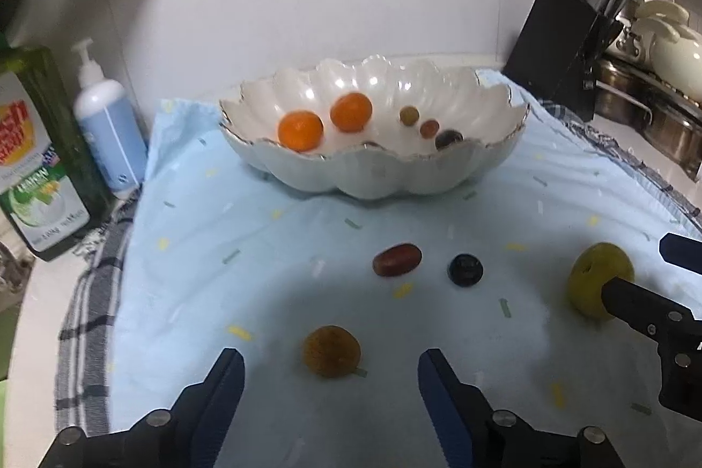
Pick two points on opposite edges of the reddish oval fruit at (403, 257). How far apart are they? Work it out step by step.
True size ≈ 3.2 cm
Endpoints: (374, 271), (420, 250)
Size in the image = √((420 − 374)² + (271 − 250)²) = 51 px
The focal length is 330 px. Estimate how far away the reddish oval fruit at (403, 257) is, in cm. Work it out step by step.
Depth = focal length × true size / size in the image = 330 × 3.2 / 51 = 20.7 cm
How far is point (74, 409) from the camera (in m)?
0.147
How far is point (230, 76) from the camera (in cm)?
33.9
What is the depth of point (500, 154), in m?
0.208
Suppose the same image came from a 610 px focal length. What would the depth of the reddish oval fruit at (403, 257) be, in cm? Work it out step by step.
Depth = focal length × true size / size in the image = 610 × 3.2 / 51 = 38.3 cm
